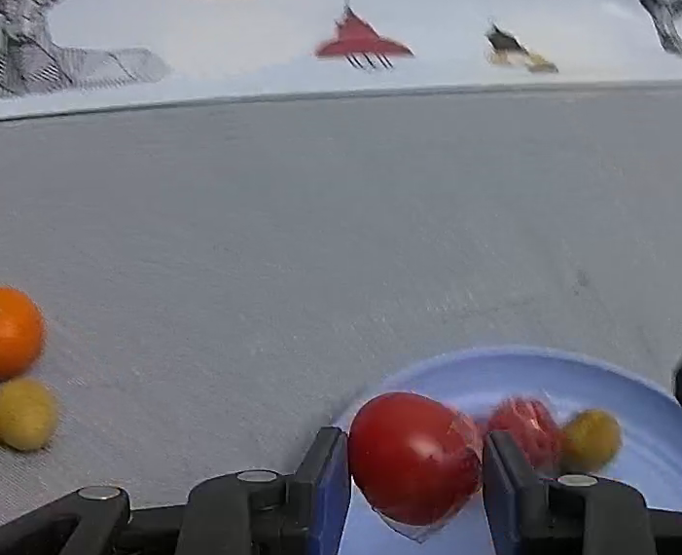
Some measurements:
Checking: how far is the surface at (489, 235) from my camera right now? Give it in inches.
Around 15.8 in.
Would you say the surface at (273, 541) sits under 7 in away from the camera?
Yes.
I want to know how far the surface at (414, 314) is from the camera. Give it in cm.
Around 34.6 cm.
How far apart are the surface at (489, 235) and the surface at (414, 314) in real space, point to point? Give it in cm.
Around 8.4 cm.
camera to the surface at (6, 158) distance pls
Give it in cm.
Around 38.2 cm.
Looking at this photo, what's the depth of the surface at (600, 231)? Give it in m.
Around 0.420 m.
